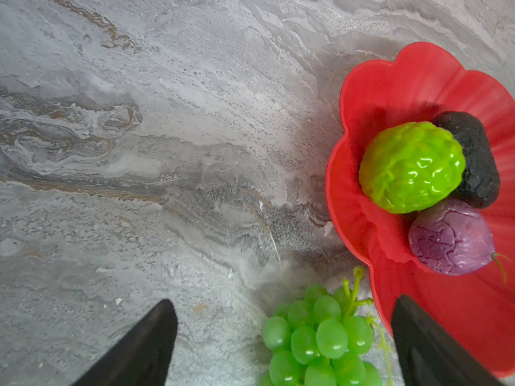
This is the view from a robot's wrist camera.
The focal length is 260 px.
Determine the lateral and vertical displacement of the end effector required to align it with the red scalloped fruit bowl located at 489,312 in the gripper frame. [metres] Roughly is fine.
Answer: Shift 0.17 metres to the right and 0.11 metres down.
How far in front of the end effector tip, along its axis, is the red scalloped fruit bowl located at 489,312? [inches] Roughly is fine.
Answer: Roughly 3 inches.
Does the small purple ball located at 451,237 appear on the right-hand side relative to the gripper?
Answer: yes
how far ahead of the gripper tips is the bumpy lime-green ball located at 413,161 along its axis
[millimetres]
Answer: The bumpy lime-green ball located at 413,161: 104 millimetres.
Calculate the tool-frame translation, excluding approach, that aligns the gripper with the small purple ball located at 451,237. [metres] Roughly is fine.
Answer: Aligning the claw with the small purple ball located at 451,237 in the gripper frame takes 0.13 metres to the right and 0.05 metres down.
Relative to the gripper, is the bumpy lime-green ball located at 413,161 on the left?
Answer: no
